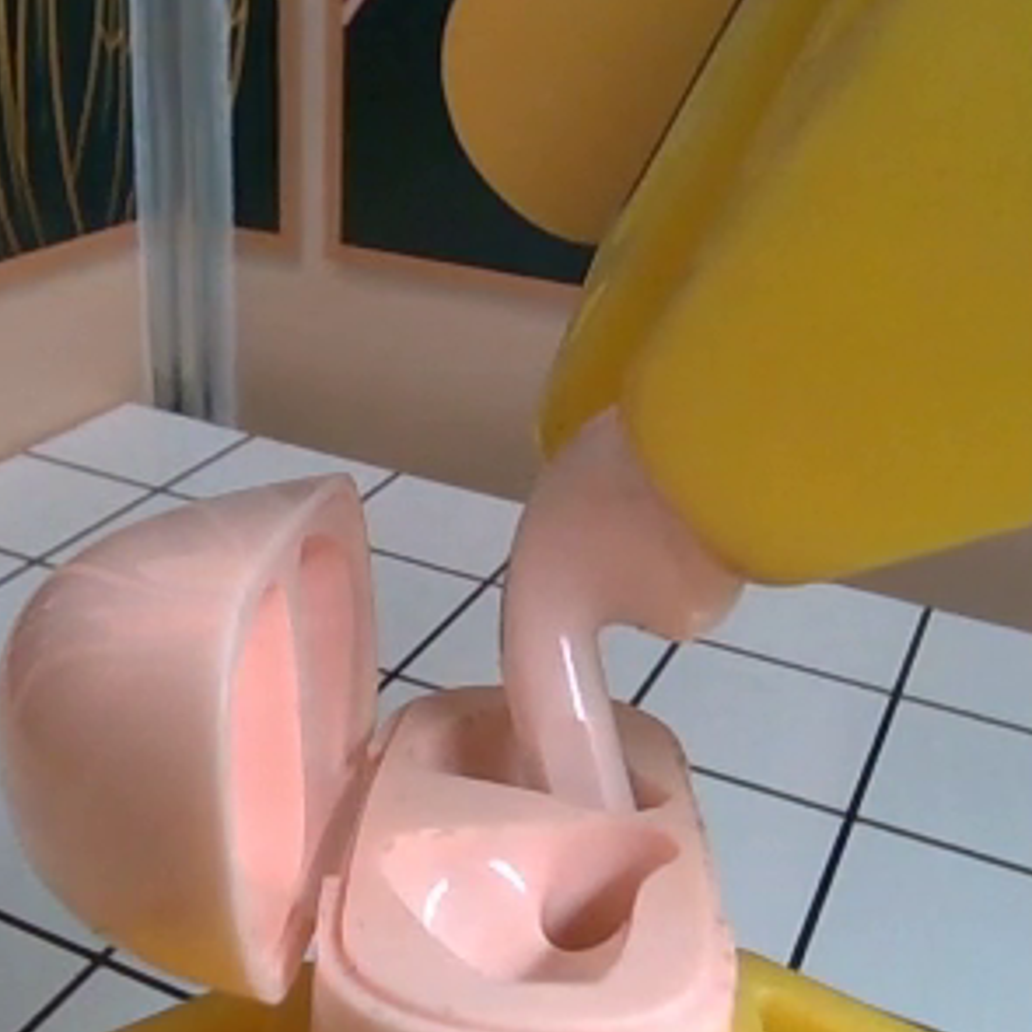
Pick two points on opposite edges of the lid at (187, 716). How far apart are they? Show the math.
True span: about 2.6 cm
Opposite edges: (187, 505), (187, 974)
Span in pixels = 974 - 505 = 469 px
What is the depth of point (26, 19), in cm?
72.7
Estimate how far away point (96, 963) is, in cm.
44.3
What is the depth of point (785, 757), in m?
0.568
